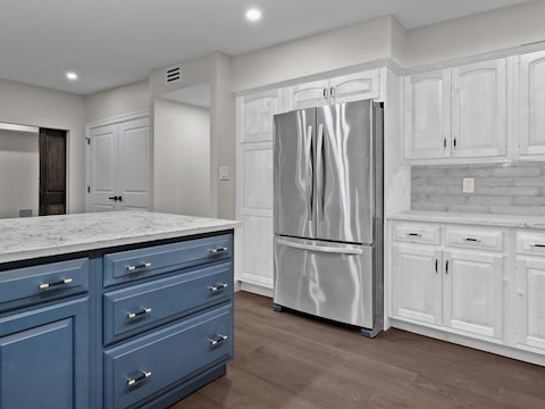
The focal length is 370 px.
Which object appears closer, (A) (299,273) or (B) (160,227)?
(B) (160,227)

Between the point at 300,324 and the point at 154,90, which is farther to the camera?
the point at 154,90

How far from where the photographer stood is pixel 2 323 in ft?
4.17

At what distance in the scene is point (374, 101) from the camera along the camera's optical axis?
9.97 ft

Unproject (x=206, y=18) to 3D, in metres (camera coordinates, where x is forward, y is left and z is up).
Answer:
(3.23, 0.60, 1.66)

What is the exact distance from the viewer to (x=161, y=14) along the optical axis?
10.2ft

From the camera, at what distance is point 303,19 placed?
10.8 ft

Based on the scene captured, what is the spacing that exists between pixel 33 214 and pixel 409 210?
544 cm

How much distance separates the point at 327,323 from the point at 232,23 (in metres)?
2.83

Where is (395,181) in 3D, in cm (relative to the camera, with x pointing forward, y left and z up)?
(338, -107, 21)

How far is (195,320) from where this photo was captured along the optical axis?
6.71 feet

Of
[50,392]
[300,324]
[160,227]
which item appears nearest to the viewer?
[50,392]

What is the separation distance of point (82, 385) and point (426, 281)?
2.56 meters

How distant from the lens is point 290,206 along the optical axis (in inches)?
135

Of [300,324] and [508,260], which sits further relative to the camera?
[300,324]

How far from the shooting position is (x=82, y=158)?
602cm

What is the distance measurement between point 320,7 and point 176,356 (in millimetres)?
2814

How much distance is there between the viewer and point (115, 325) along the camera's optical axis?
164cm

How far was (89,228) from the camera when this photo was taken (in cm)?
186

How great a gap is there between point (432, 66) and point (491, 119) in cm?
67

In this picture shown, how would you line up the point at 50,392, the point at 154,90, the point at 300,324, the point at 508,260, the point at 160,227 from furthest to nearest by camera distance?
the point at 154,90, the point at 300,324, the point at 508,260, the point at 160,227, the point at 50,392

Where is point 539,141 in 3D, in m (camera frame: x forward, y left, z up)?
(2.90, -1.94, 0.47)

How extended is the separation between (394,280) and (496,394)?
1085 mm
